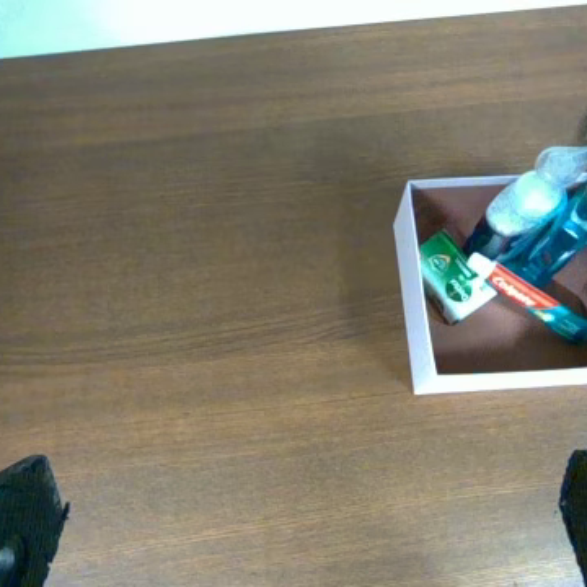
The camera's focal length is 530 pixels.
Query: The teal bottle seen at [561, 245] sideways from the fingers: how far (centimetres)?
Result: Right: 21.9 centimeters.
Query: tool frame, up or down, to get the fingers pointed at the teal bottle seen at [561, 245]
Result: Down.
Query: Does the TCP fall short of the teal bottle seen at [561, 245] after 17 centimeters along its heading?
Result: Yep.
